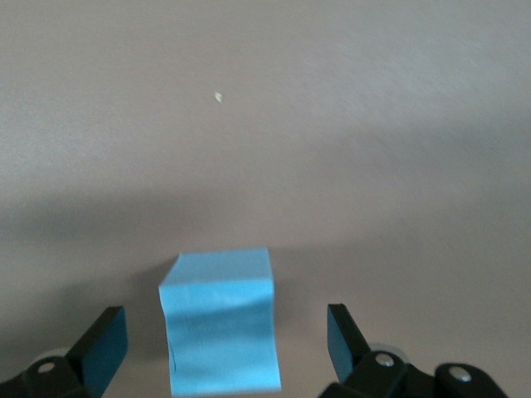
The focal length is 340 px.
**Gripper-to-blue block at (222, 332) alignment offset, please. Use mm.**
Left by 2 mm and down by 10 mm.

